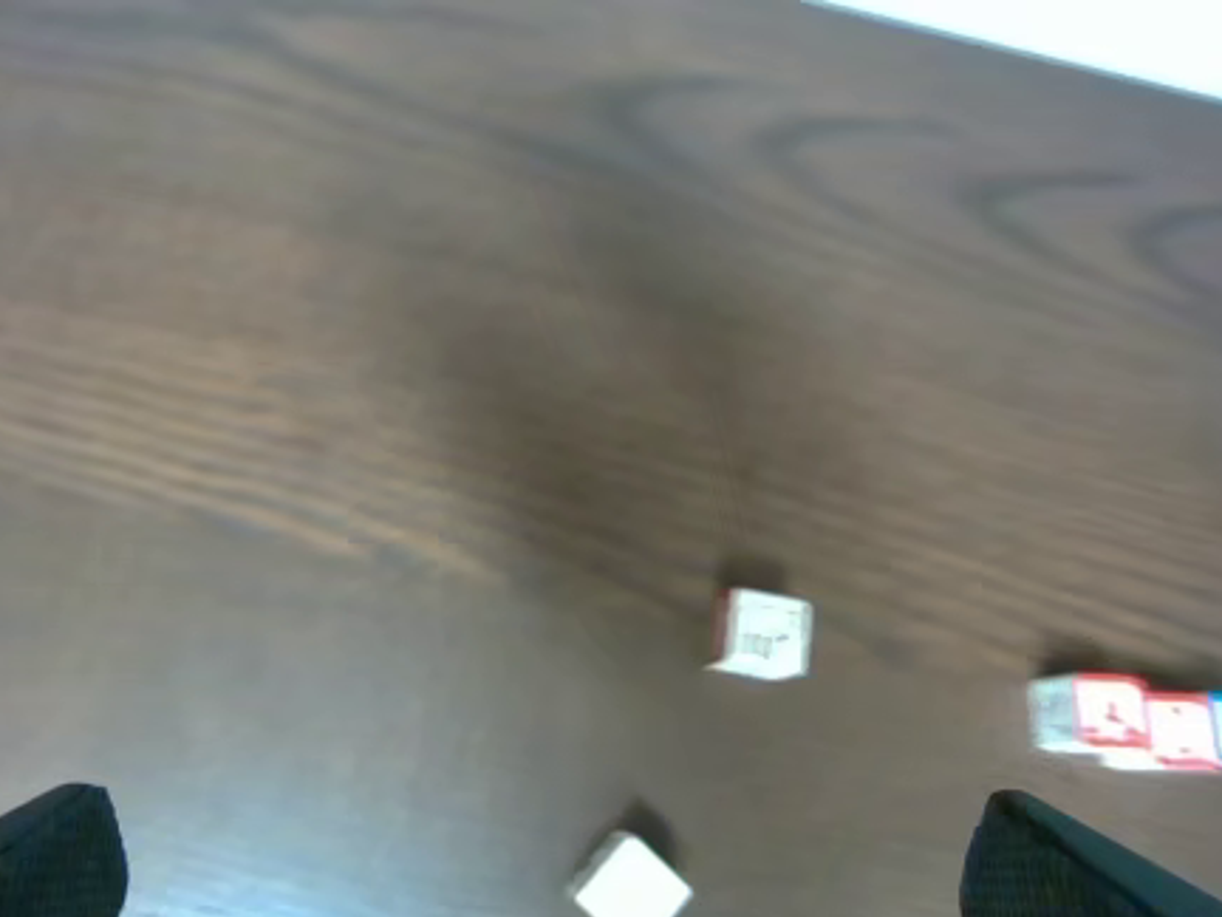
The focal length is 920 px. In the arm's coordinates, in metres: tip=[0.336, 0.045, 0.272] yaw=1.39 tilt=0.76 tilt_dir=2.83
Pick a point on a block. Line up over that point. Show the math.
Block: pixel (632, 892)
Where the gripper would land: (442, 803)
Offset right in the image ≈ 0.069 m
Offset up in the image ≈ -0.030 m
Image right, in the arm's axes = (cos(yaw), sin(yaw)) = (cos(1.39), sin(1.39)) = (0.180, 0.984)
Image up, in the arm's axes = (-sin(yaw), cos(yaw)) = (-0.984, 0.180)
Move = offset right * image right + offset up * image up = 0.069 * (0.180, 0.984) + (-0.030) * (-0.984, 0.180) = (0.042, 0.062) m
Target = tip + move = (0.336, 0.045) + (0.042, 0.062) = (0.378, 0.107) m
Distance to move = sqrt(0.042^2 + 0.062^2) = 0.075 m
Lined up before the move (within 0.02 m)? 0.075 >= 0.02, so no
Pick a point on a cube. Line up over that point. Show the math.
Cube: pixel (1090, 703)
Where the gripper would land: (442, 803)
Offset right in the image ≈ 0.262 m
Offset up in the image ≈ 0.042 m
Image right, in the arm's axes = (cos(yaw), sin(yaw)) = (cos(1.39), sin(1.39)) = (0.180, 0.984)
Image up, in the arm's axes = (-sin(yaw), cos(yaw)) = (-0.984, 0.180)
Move = offset right * image right + offset up * image up = 0.262 * (0.180, 0.984) + 0.042 * (-0.984, 0.180) = (0.006, 0.265) m
Target = tip + move = (0.336, 0.045) + (0.006, 0.265) = (0.342, 0.310) m
Distance to move = sqrt(0.006^2 + 0.265^2) = 0.265 m
Lined up before the move (within 0.02 m)? 0.265 >= 0.02, so no
